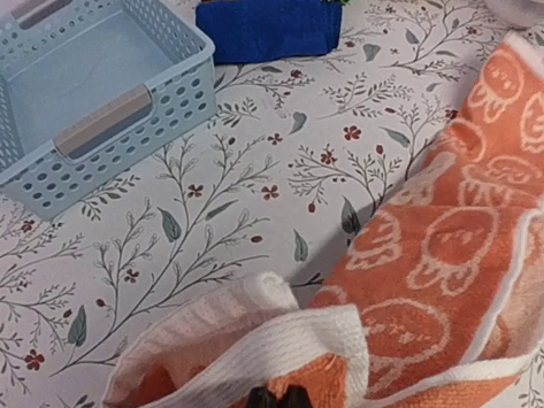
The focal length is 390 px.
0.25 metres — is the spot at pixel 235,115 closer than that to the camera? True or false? false
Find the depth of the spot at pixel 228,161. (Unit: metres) ~0.332 metres
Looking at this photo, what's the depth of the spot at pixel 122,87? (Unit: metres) ~0.388 metres
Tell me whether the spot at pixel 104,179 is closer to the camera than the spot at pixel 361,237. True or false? false
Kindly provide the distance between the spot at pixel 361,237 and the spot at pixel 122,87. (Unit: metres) ~0.291 metres
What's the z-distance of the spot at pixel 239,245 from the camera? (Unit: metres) ~0.293 metres
